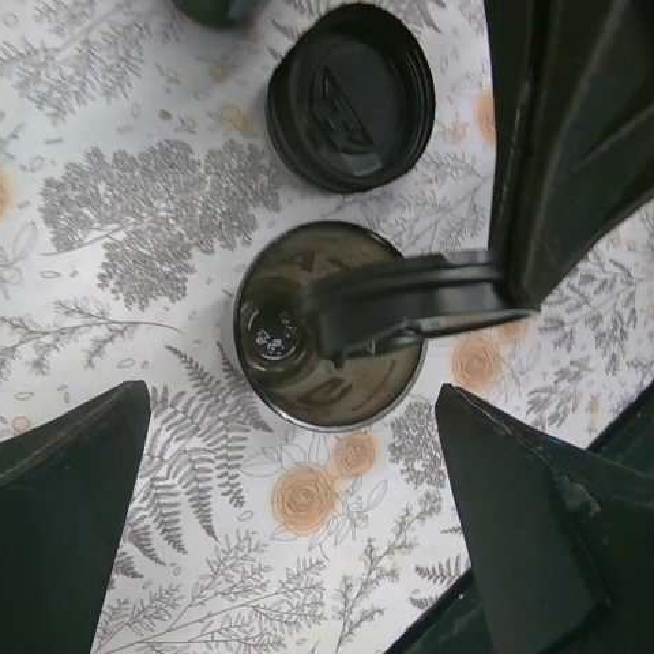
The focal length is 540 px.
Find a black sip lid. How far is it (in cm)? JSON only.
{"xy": [352, 94], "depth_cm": 29.3}
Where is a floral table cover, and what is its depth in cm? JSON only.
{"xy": [82, 187], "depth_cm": 27.9}
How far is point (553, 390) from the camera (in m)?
0.383
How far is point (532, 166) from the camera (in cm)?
14.1
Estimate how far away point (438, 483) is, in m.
0.348
